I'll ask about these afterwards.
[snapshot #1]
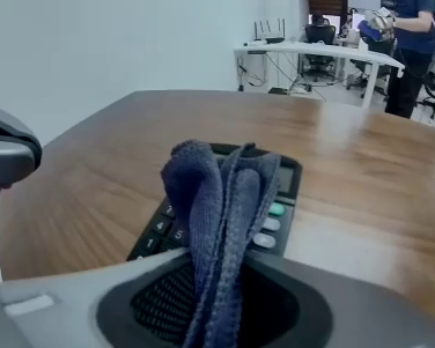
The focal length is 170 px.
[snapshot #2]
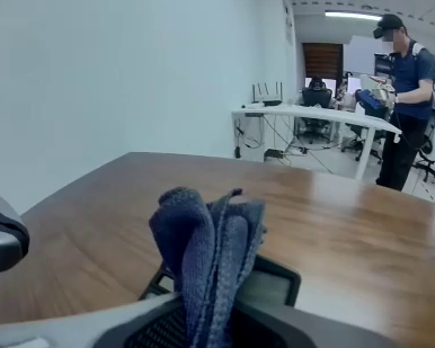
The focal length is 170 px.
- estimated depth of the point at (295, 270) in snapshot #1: 0.072 m
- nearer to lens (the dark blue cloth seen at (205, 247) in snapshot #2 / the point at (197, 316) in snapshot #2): The point at (197, 316) in snapshot #2
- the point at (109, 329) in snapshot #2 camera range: 0.039 m
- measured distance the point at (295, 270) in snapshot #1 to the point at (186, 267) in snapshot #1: 0.053 m
